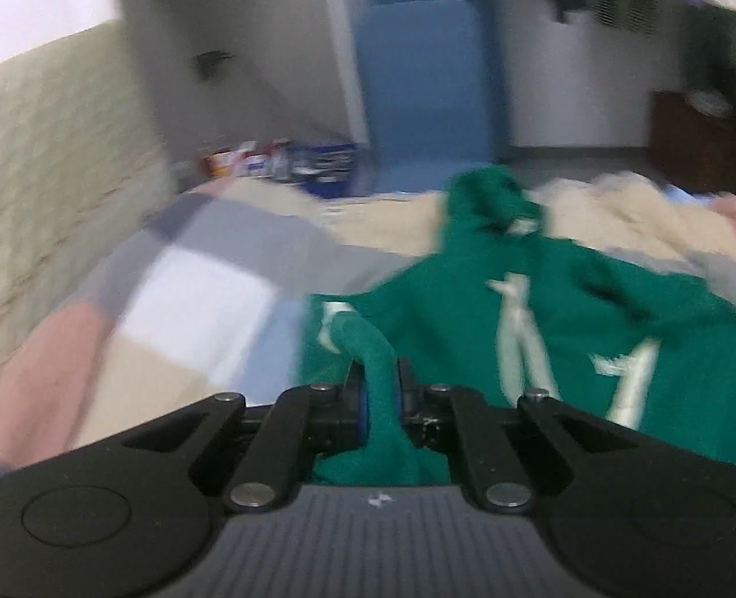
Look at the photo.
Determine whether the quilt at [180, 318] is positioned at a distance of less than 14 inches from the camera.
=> No.
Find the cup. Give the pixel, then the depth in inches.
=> Not found.
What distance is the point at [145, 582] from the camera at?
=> About 1.6 inches.
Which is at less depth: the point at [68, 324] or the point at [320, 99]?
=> The point at [68, 324].
